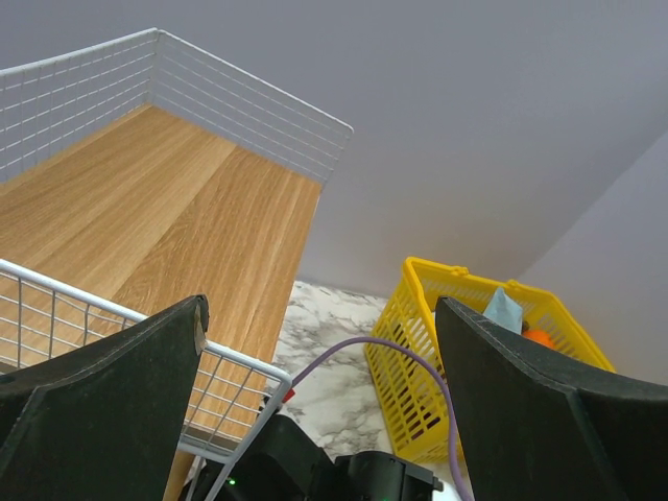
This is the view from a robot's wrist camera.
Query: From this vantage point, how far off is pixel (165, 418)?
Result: 11.6cm.
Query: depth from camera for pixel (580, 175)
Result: 89.5cm.
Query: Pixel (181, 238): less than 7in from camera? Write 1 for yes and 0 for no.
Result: 0
